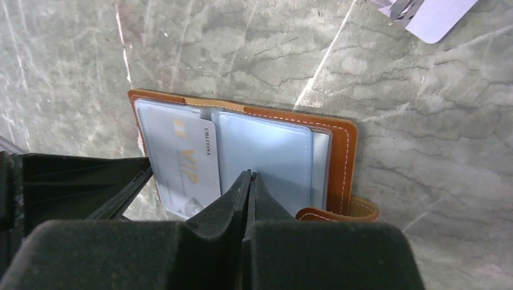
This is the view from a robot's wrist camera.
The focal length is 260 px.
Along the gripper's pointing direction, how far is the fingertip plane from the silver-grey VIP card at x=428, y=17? The silver-grey VIP card at x=428, y=17 is 0.005 metres ahead.
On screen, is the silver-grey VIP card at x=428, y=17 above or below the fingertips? The silver-grey VIP card at x=428, y=17 appears above the fingertips in the picture.
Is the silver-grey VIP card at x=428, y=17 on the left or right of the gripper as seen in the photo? My answer: right.
